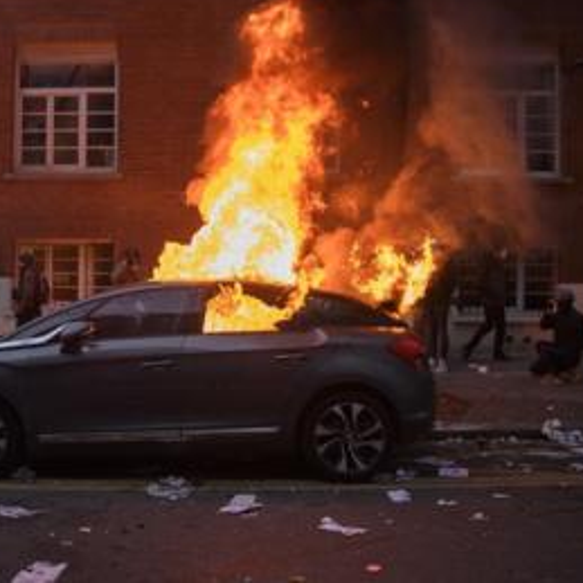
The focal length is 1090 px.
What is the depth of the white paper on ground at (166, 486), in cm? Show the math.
Edge pixels: (144, 488), (193, 488)
Real size ~ 35.0 cm
Size in the image = 193 - 144 = 49 px
Depth = focal length * real size / size in the image = 1090 * 35.0 / 49 = 778.6 cm
